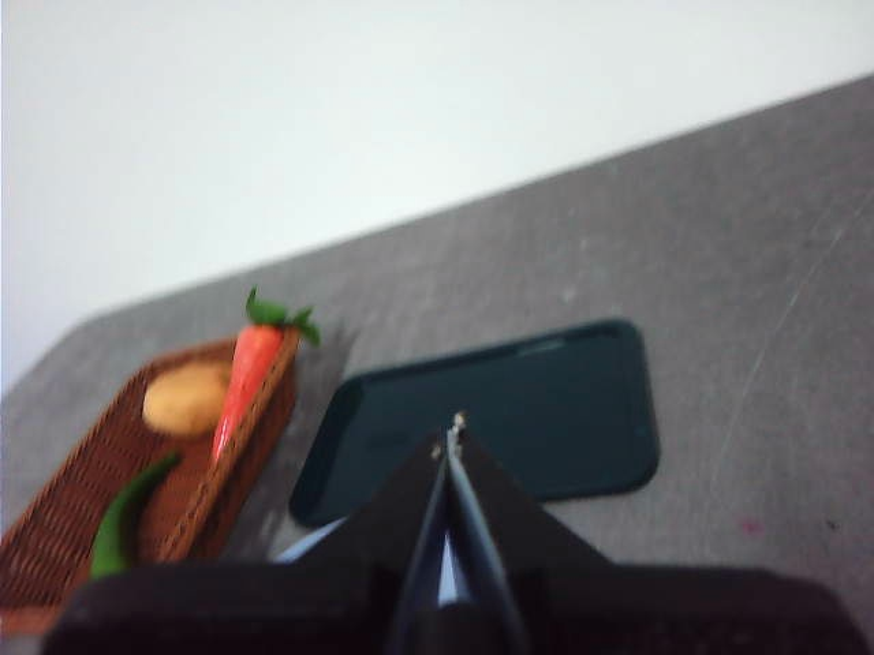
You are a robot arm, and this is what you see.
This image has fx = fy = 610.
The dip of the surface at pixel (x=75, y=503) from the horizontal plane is 68 deg.
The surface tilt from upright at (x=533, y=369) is 89 deg.
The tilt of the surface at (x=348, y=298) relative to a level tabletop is 0 deg.
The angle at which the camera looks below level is 32 deg.
